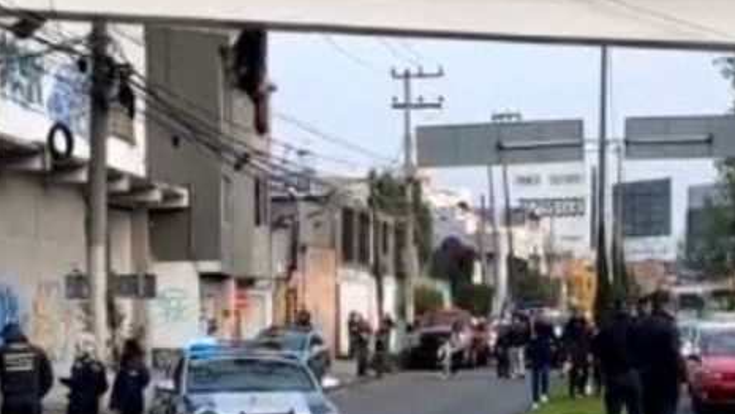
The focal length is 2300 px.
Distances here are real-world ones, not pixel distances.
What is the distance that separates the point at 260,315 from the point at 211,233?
9682 mm

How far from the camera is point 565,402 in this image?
3646cm

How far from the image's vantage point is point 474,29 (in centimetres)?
2958

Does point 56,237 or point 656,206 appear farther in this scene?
point 656,206

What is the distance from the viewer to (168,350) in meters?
52.3

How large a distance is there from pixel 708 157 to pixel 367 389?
32.9ft

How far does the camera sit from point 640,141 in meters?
51.6

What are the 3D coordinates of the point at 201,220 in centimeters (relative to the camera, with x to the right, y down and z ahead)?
(-473, 38, 6592)

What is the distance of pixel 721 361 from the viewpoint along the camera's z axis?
35392 mm

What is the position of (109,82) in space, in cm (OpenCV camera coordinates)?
(-414, -199, 3710)

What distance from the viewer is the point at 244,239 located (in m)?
70.7

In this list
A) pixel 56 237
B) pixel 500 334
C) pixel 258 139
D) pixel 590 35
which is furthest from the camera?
pixel 258 139

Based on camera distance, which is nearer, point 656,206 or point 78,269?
point 78,269

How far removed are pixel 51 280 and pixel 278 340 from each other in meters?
7.30

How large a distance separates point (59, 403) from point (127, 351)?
680 inches

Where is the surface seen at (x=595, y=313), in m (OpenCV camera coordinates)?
(4.77, 2.24, 48.17)

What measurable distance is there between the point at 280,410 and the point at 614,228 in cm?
3369

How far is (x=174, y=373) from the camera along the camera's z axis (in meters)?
25.8

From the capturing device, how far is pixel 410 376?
65687 millimetres

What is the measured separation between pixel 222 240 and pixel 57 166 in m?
20.4

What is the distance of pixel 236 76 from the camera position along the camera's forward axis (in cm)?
7011

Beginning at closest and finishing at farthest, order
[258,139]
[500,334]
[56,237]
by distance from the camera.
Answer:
[56,237], [500,334], [258,139]

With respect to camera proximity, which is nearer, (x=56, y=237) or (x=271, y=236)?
(x=56, y=237)
